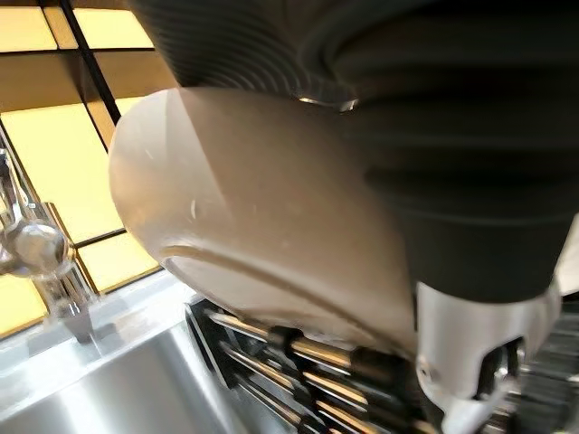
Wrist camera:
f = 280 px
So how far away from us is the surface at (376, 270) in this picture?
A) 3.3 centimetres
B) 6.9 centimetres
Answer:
B
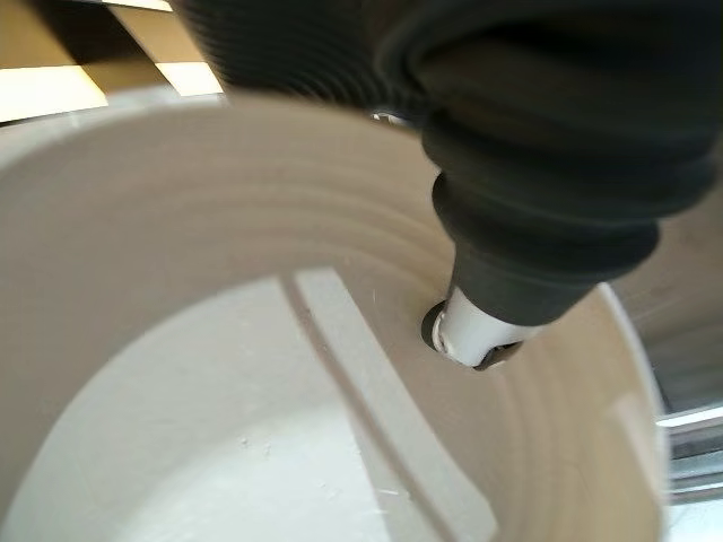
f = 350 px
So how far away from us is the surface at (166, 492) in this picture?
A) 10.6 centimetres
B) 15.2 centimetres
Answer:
A
